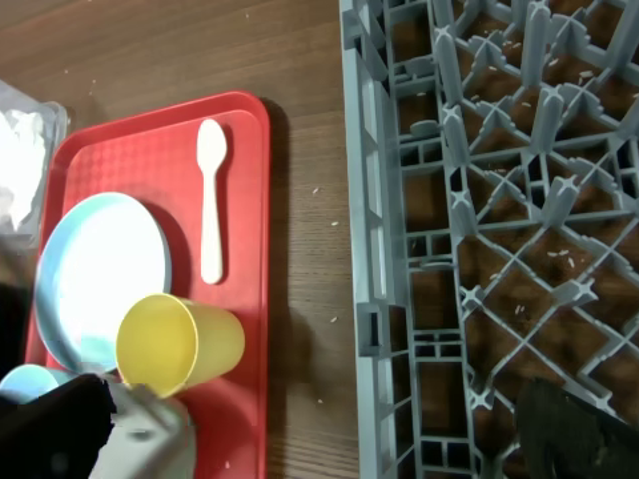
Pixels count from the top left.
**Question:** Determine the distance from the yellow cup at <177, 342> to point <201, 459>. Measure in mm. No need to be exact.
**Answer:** 109 mm

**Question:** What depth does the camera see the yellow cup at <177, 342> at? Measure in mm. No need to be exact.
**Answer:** 351 mm

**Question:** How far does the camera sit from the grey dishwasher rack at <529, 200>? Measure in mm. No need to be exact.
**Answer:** 295 mm

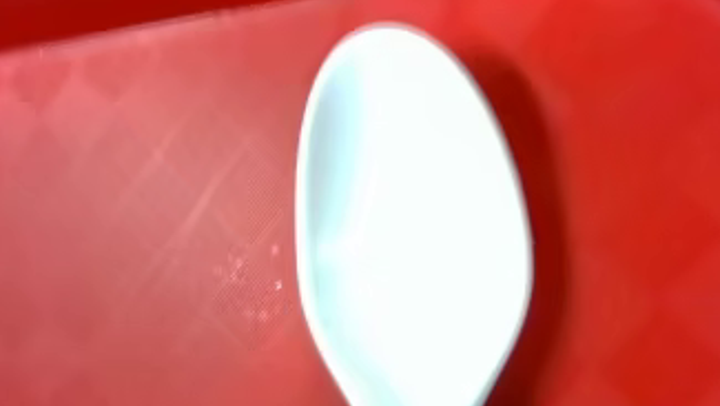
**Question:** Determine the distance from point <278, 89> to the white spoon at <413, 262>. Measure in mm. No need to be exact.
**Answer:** 39 mm

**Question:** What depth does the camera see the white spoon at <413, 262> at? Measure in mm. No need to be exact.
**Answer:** 98 mm

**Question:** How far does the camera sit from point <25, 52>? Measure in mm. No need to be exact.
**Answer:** 139 mm

